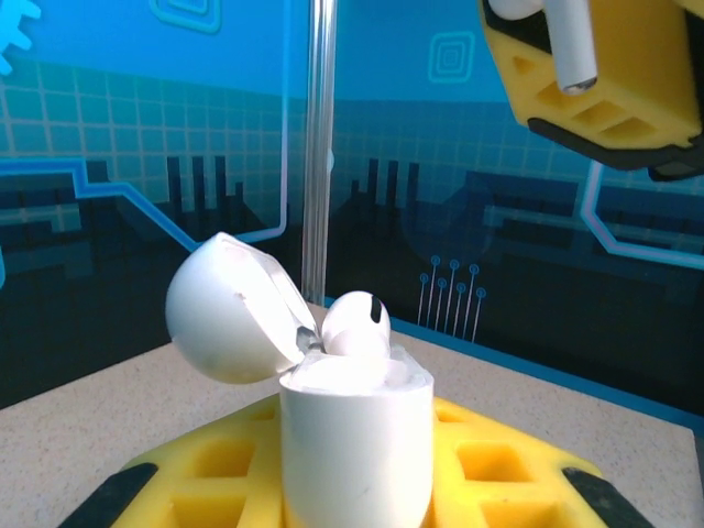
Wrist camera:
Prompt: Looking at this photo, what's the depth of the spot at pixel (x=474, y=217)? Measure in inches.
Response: 28.8

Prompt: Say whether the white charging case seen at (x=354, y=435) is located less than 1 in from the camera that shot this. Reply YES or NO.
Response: NO

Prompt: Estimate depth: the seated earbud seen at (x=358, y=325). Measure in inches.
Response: 3.4

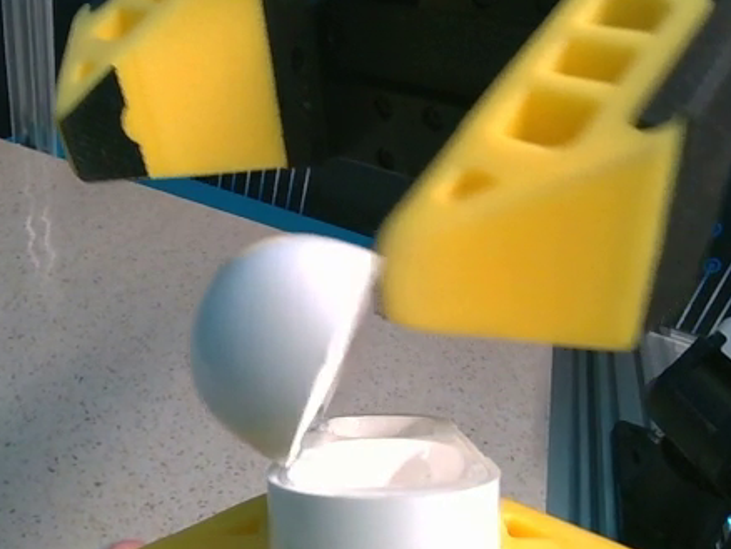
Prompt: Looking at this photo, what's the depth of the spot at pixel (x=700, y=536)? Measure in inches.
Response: 17.0

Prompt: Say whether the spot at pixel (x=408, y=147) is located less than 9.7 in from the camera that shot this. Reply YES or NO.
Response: YES

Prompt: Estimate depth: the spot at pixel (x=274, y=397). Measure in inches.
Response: 2.6

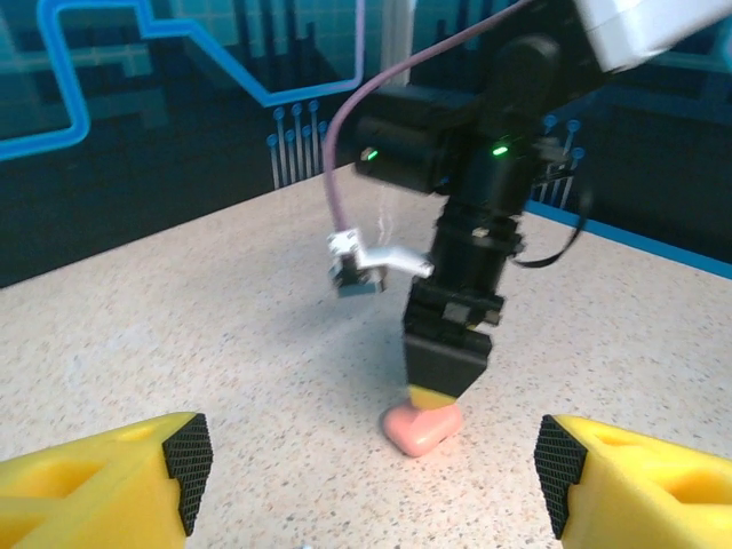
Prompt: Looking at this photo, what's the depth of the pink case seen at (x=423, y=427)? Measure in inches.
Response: 13.5

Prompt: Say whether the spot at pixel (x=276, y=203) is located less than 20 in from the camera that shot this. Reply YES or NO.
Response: NO

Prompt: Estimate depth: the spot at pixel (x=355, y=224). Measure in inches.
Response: 26.3

